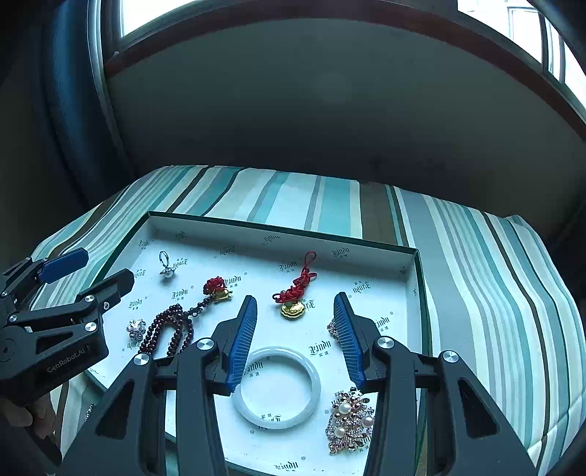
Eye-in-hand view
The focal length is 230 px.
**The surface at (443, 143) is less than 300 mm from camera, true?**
No.

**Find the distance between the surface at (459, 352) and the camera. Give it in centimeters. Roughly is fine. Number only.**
16

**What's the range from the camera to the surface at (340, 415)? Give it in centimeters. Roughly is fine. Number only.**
13

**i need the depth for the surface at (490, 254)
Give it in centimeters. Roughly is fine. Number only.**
26

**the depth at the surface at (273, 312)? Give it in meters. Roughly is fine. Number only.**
0.20

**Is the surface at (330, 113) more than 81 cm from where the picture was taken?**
No.

